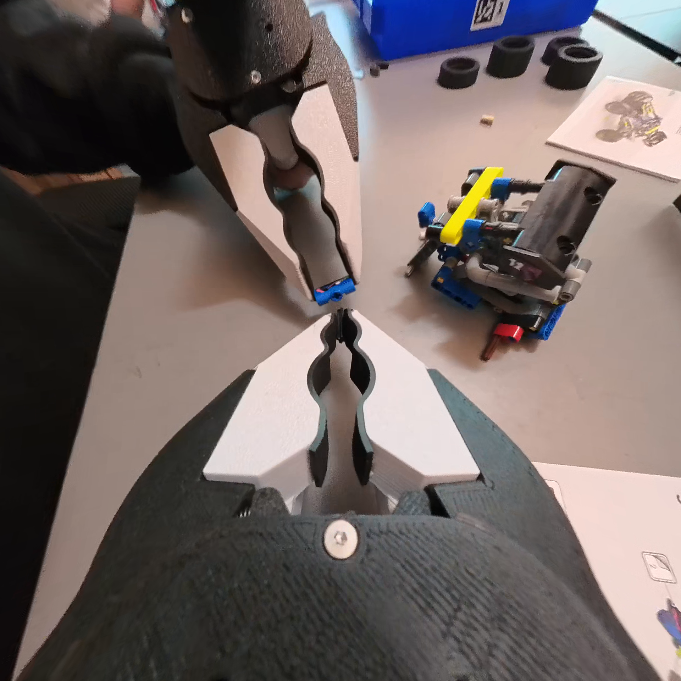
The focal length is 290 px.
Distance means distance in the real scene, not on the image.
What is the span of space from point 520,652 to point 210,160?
0.667 ft

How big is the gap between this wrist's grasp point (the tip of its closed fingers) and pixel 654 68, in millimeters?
461

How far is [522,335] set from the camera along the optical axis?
17.7 cm

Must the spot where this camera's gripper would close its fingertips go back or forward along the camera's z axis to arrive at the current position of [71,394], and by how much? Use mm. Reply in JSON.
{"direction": "forward", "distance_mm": 23}

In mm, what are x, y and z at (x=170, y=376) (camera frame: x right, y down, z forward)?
(-111, 23, 185)

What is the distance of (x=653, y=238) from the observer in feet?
0.67

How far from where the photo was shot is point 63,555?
143mm

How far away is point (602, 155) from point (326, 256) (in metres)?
0.26

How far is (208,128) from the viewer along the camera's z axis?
0.15 metres

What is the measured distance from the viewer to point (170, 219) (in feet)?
0.85

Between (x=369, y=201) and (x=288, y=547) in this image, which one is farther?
(x=369, y=201)

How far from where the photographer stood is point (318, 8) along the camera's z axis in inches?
19.13

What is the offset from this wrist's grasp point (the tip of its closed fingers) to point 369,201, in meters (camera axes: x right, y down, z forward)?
(0.025, -0.107, 0.096)

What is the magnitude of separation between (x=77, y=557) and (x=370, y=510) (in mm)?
147

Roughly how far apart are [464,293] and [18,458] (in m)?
0.26

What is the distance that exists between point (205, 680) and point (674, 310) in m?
0.27

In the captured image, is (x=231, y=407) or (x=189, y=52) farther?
(x=189, y=52)

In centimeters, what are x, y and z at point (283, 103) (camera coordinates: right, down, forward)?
(-3.3, -13.5, 16.3)

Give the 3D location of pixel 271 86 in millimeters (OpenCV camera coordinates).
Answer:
(-36, -133, 149)

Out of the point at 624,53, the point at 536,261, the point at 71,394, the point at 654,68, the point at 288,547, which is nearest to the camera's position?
the point at 288,547

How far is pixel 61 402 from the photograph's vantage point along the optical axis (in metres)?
0.17

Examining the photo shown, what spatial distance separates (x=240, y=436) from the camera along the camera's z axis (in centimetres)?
7.2

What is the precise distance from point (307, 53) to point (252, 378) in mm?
166

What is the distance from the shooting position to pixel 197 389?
0.588 feet

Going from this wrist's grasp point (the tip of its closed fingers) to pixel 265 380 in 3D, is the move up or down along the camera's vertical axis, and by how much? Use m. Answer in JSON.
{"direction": "down", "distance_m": 0.027}

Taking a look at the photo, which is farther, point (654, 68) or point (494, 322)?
point (654, 68)

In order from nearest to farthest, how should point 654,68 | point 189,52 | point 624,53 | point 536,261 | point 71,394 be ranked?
point 536,261
point 189,52
point 71,394
point 654,68
point 624,53
